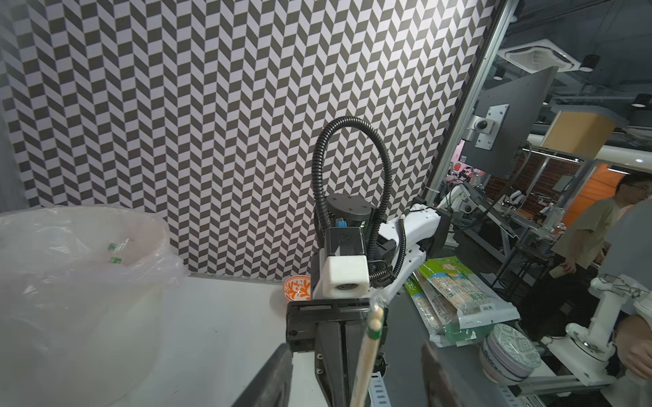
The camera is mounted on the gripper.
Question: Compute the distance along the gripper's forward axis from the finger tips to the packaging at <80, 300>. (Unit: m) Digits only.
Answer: 0.118

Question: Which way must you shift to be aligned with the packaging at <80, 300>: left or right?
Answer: left

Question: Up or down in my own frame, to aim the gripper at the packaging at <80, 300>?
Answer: down

